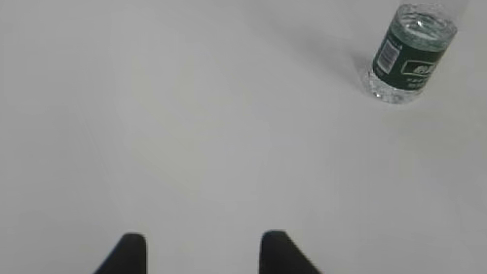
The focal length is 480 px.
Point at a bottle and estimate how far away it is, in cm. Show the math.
Location: (414, 36)
Edges: (402, 2), (455, 33)
Apparent size = √((455 − 402)² + (33 − 2)²) = 61 px
Real size ≈ 5.5 cm
Distance from the camera = focal length × real size / apparent size = 480 × 5.5 / 61 = 43.3 cm
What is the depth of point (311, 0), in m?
0.616
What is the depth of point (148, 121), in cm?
46.0
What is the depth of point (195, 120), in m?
0.465
